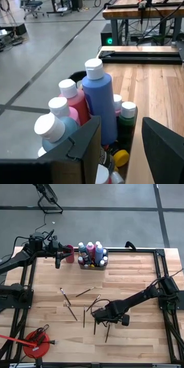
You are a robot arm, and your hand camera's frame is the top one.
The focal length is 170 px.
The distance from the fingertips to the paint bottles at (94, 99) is 174 mm.
